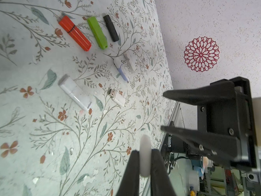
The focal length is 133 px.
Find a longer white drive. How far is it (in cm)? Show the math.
Location: (74, 91)
Edges: (61, 78), (89, 108)
Size in the image = sqrt((89 - 61)^2 + (108 - 78)^2) = 41 px
Real size: about 5.6 cm
Depth = focal length * real size / size in the image = 133 * 5.6 / 41 = 18.2 cm
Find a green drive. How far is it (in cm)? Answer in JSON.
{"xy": [98, 32], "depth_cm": 24.4}
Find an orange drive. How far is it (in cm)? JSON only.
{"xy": [75, 32], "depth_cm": 20.1}
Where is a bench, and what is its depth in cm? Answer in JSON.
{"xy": [29, 148], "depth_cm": 14.1}
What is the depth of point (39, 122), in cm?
15.2
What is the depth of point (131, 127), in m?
0.308
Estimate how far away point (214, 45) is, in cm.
66.9
